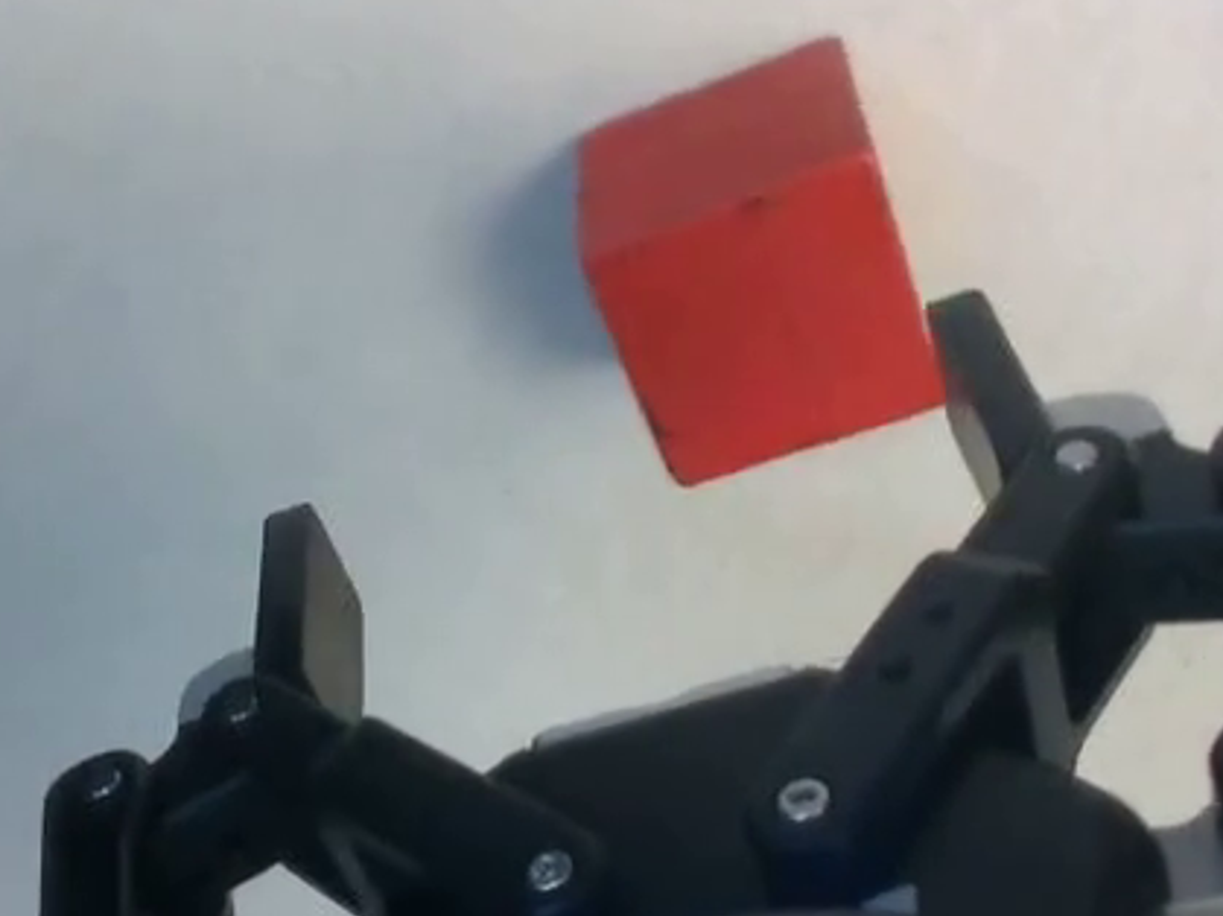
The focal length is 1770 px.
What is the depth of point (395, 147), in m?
0.33
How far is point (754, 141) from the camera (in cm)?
29.4
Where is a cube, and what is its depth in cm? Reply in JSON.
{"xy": [754, 261], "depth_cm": 28.5}
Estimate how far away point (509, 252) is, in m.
0.34
